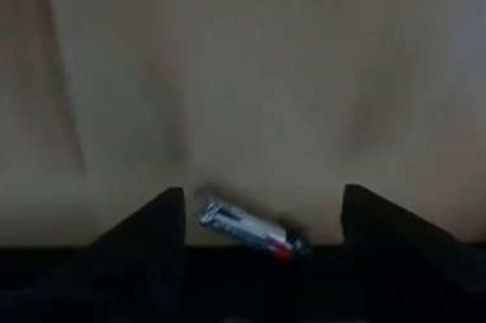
Which vertical adjustment, up or down in the camera picture, aims the jaws straight at the small battery at pixel (248,229)?
Answer: Down
